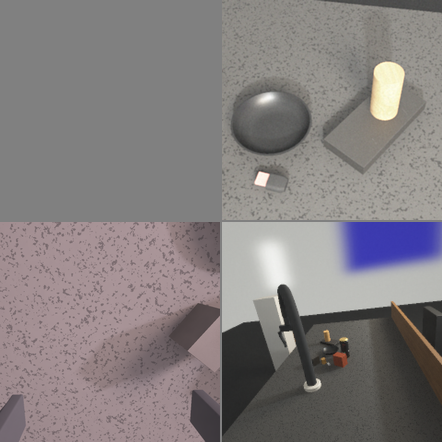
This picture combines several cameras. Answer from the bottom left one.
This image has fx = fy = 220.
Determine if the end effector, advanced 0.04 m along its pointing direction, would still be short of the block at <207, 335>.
yes
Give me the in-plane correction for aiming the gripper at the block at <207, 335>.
0.103 m right and 0.027 m up
